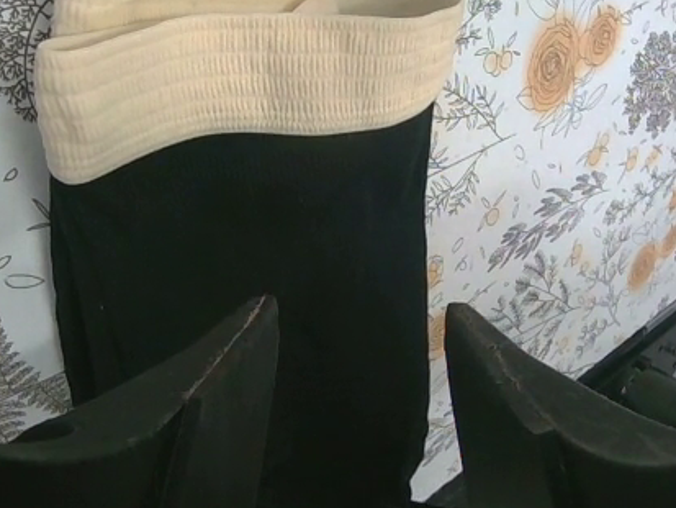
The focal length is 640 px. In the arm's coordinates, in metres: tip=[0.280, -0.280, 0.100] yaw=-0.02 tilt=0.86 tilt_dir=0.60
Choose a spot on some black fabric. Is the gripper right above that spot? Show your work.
Black fabric: pixel (216, 222)
Where the gripper would land: (202, 225)
Offset right in the image ≈ 0.005 m
Offset up in the image ≈ 0.000 m
Image right, in the arm's axes = (cos(yaw), sin(yaw)) = (cos(-0.02), sin(-0.02)) = (1.000, -0.020)
Image up, in the arm's axes = (-sin(yaw), cos(yaw)) = (0.020, 1.000)
Move = offset right × image right + offset up × image up = 0.005 × (1.000, -0.020) + 0.000 × (0.020, 1.000) = (0.005, 0.000) m
New position = tip + move = (0.280, -0.280) + (0.005, 0.000) = (0.285, -0.280) m
Distance to move = √(0.005² + 0.000²) = 0.005 m
Lined up (within 0.02 m)? 0.005 < 0.02, so yes
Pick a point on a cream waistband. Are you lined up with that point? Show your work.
Cream waistband: pixel (187, 38)
Where the gripper would land: (202, 225)
Offset right in the image ≈ -0.006 m
Offset up in the image ≈ 0.057 m
Image right, in the arm's axes = (cos(yaw), sin(yaw)) = (cos(-0.02), sin(-0.02)) = (1.000, -0.020)
Image up, in the arm's axes = (-sin(yaw), cos(yaw)) = (0.020, 1.000)
Move = offset right × image right + offset up × image up = -0.006 × (1.000, -0.020) + 0.057 × (0.020, 1.000) = (-0.005, 0.057) m
New position = tip + move = (0.280, -0.280) + (-0.005, 0.057) = (0.275, -0.223) m
Distance to move = √((-0.005)² + 0.057²) = 0.057 m
Lined up (within 0.02 m)? 0.057 ≥ 0.02, so no
